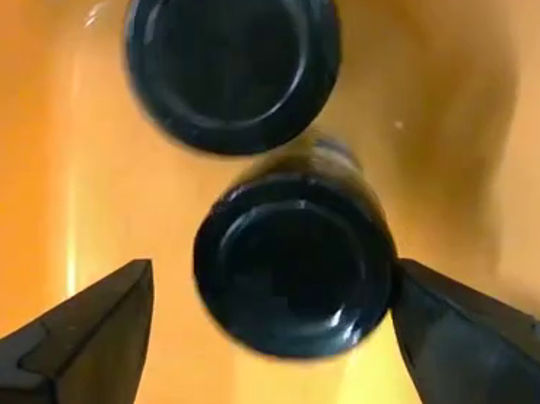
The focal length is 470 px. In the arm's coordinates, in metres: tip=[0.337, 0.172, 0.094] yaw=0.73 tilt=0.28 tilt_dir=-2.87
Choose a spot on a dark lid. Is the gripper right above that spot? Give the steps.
Dark lid: pixel (234, 28)
Where the gripper would land: (276, 283)
Error right in the image ≈ -0.007 m
Error up in the image ≈ 0.055 m
Image right, in the arm's axes = (cos(yaw), sin(yaw)) = (cos(0.73), sin(0.73)) = (0.745, 0.667)
Image up, in the arm's axes = (-sin(yaw), cos(yaw)) = (-0.667, 0.745)
Move = error right × image right + error up × image up = -0.007 × (0.745, 0.667) + 0.055 × (-0.667, 0.745) = (-0.042, 0.036) m
New position = tip + move = (0.337, 0.172) + (-0.042, 0.036) = (0.295, 0.208) m
Distance to move = √((-0.042)² + 0.036²) = 0.055 m
Lined up (within 0.02 m)? 0.055 ≥ 0.02, so no
